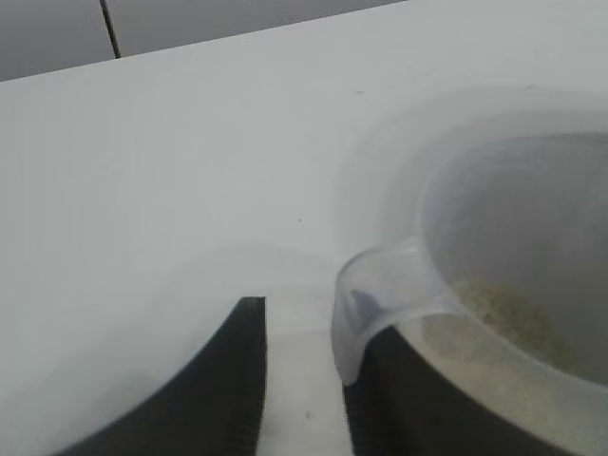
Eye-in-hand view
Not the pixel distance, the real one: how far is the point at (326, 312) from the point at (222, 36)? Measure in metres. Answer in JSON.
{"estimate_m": 0.314}
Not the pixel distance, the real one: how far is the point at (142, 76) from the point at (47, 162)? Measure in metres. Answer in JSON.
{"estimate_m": 0.090}
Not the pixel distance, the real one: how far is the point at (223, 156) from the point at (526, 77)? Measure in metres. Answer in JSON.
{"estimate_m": 0.199}
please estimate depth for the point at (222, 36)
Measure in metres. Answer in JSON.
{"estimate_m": 0.423}
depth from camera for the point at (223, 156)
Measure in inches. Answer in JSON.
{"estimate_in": 10.0}
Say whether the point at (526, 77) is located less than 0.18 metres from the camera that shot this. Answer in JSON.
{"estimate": false}
